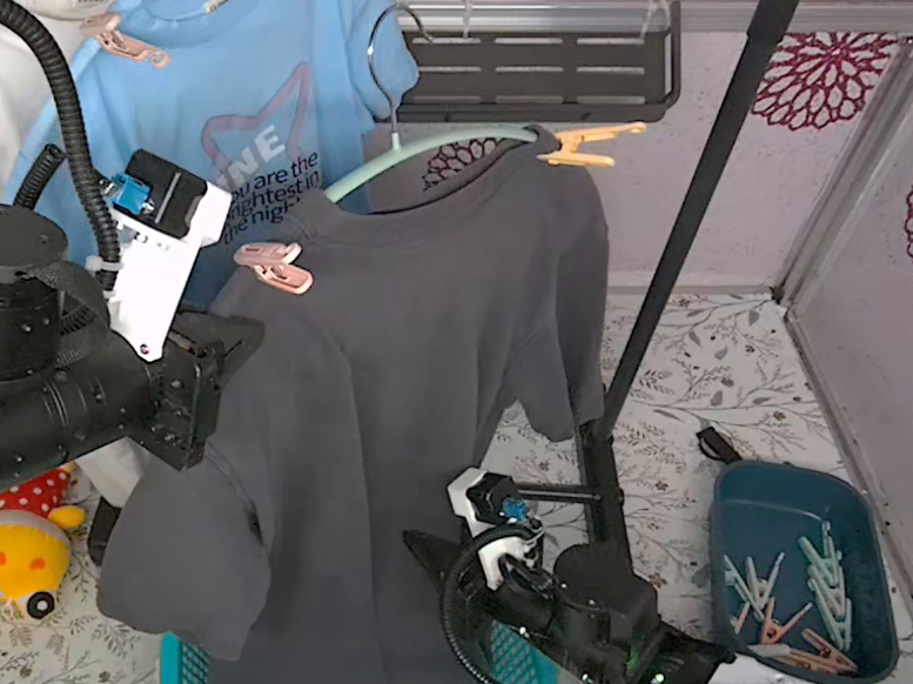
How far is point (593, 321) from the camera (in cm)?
76.3
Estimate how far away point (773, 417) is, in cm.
110.1
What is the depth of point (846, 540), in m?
0.972
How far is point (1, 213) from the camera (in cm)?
35.6
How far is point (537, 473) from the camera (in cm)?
105.0
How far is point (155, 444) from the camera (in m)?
0.451
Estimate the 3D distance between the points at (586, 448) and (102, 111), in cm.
68.3
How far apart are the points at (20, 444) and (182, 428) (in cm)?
8.3
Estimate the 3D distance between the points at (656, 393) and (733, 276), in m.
0.280
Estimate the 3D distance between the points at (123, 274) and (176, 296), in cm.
2.8
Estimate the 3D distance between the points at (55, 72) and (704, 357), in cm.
102.2
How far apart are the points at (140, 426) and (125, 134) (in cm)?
30.0
